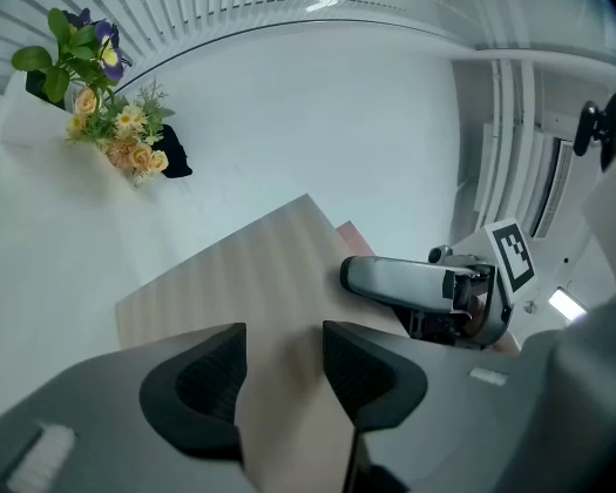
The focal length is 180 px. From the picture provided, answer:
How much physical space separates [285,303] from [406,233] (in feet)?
4.600

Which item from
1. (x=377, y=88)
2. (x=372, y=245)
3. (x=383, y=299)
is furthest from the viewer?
(x=372, y=245)

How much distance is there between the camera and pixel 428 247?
1.608 meters

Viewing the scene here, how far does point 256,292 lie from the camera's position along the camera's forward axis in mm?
129

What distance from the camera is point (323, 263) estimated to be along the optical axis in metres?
0.135

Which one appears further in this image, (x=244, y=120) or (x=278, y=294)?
(x=244, y=120)

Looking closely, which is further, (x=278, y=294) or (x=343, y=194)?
(x=343, y=194)

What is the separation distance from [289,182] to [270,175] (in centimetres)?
8.7

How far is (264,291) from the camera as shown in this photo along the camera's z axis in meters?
0.129

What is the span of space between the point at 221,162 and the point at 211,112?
7.13 inches

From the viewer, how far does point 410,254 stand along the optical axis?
1.469 meters

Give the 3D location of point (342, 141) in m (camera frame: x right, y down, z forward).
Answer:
(0.159, -0.462, 0.705)

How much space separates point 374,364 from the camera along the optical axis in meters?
0.067

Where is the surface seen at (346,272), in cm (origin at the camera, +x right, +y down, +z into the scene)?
(2.6, 1.8, 11.8)

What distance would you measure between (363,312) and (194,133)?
685 millimetres

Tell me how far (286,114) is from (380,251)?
3.435ft

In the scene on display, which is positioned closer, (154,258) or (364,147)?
(154,258)

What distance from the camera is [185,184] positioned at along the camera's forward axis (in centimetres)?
52.6

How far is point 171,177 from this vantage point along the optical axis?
416mm

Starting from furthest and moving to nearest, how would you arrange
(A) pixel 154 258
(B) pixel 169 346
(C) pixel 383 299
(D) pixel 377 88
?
1. (D) pixel 377 88
2. (A) pixel 154 258
3. (C) pixel 383 299
4. (B) pixel 169 346

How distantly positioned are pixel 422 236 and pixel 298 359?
168.2cm

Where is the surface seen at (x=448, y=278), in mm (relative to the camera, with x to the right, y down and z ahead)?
(97, 23, 106)

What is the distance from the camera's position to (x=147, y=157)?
0.667 ft
